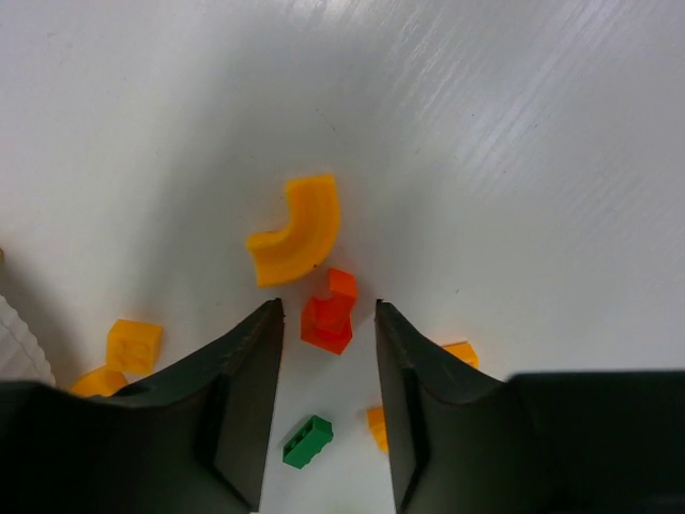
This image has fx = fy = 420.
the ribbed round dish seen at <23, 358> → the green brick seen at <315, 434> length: 11 cm
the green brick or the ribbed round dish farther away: the green brick
